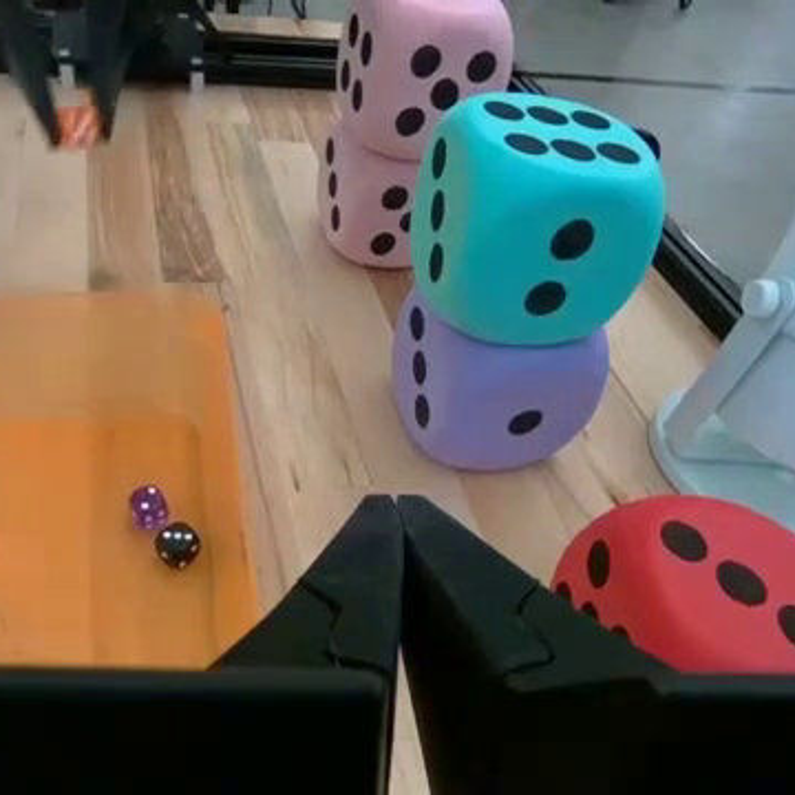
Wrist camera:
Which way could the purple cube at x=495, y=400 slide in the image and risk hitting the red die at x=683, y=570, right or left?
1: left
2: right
2
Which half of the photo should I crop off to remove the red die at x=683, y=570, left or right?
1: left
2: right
2
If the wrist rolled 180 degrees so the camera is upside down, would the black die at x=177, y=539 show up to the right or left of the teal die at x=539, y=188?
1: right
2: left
1
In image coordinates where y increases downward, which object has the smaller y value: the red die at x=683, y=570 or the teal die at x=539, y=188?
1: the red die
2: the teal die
2
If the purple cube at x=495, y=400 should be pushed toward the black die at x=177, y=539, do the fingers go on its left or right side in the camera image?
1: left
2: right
2
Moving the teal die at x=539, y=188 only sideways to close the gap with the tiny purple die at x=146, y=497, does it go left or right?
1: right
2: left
2
